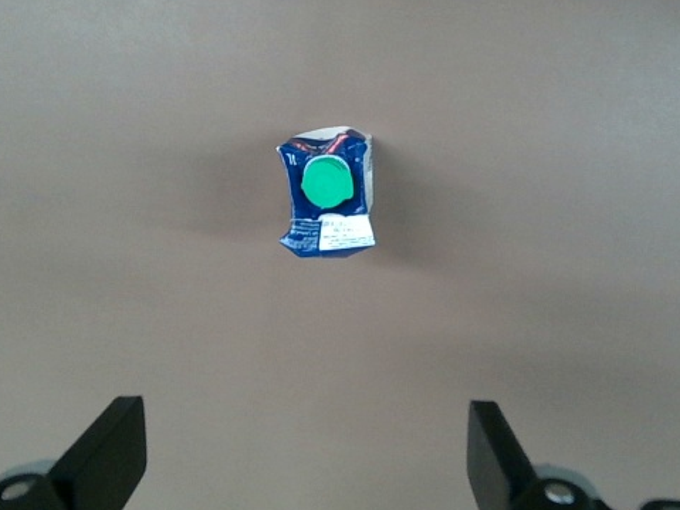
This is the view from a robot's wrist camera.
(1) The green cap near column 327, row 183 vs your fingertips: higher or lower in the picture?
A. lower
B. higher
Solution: B
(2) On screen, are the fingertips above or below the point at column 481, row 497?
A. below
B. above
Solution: B
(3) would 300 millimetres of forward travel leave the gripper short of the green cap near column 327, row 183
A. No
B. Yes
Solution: A
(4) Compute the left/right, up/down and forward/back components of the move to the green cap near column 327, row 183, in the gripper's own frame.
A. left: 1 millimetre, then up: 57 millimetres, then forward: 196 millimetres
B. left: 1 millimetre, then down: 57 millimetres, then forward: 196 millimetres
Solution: A
